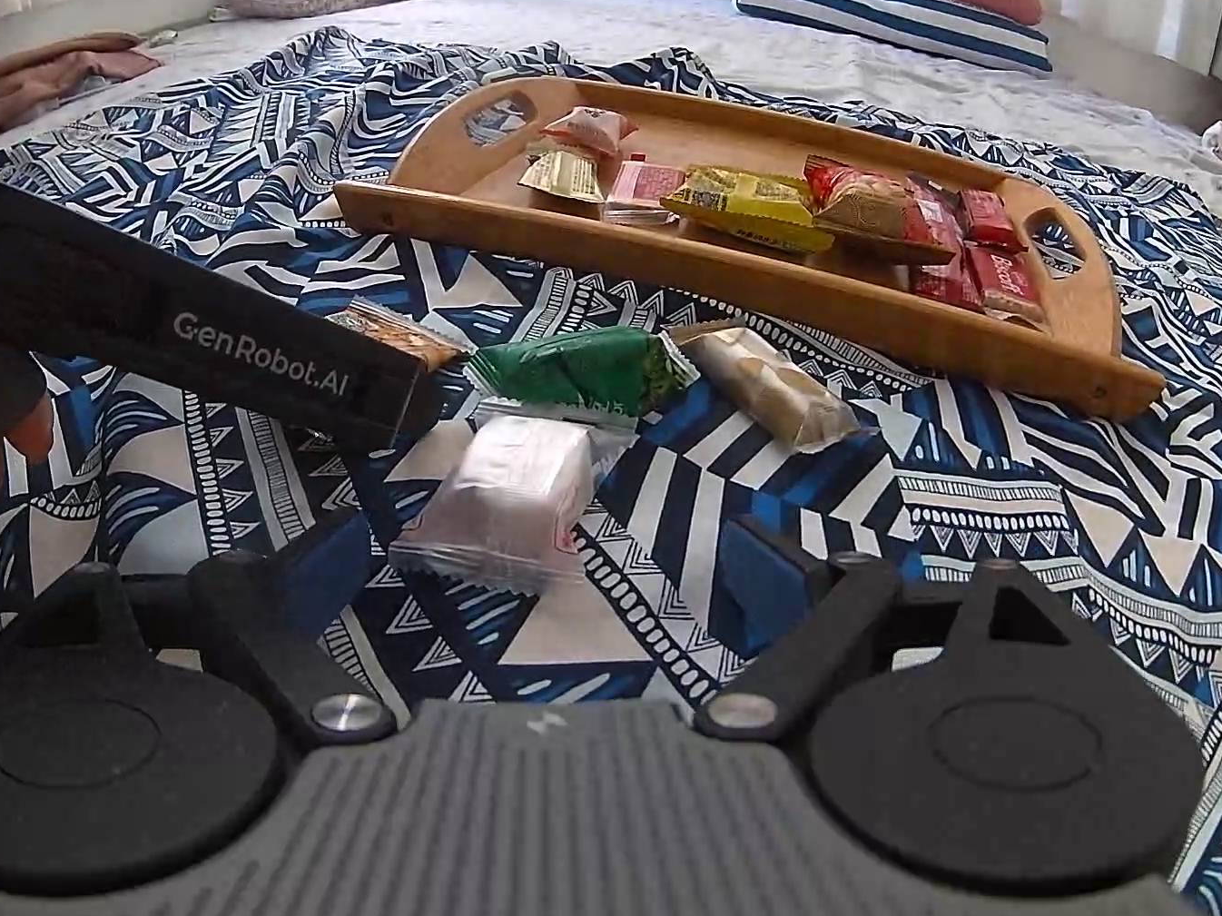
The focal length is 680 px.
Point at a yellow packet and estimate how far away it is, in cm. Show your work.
Position in the image: (760, 209)
Edges: (669, 194), (813, 219)
Span in the image = sqrt((813 - 669)^2 + (219 - 194)^2) = 146 px
True span ≈ 6.5 cm
Distance = focal length * true span / span in the image = 680 * 6.5 / 146 = 30.3 cm
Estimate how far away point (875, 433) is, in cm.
20.4
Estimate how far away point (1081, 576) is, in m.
0.146
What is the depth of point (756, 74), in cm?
66.9
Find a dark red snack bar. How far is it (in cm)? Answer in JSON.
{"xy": [987, 217], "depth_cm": 30.9}
